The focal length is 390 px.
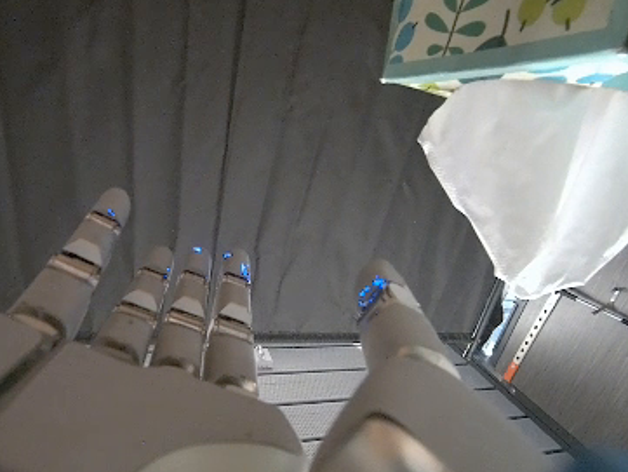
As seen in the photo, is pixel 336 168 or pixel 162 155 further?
pixel 336 168

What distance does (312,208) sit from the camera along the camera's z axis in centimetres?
84.3

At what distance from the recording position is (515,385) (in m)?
1.939

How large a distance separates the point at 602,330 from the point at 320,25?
1.646 m

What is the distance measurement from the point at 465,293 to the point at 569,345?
38.13 inches

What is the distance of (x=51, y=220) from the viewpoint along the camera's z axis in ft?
2.041

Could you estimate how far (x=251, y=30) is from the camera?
679mm

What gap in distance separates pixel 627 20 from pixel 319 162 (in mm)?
678

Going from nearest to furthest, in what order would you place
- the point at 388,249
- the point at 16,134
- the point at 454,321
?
the point at 16,134
the point at 388,249
the point at 454,321

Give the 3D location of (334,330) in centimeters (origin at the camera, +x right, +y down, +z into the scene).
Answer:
(4.6, 21.9, 98.6)

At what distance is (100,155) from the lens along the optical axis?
62.7 centimetres

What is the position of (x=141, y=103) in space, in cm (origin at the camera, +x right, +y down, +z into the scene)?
(-29.2, -20.7, 63.4)

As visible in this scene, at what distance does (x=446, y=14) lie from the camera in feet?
0.641

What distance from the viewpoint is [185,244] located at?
74.8 centimetres

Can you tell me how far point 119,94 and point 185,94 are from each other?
110mm

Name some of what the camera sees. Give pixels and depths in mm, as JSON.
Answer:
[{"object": "box", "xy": [578, 9], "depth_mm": 157}]

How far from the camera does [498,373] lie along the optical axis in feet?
6.342

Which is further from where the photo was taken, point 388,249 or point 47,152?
point 388,249
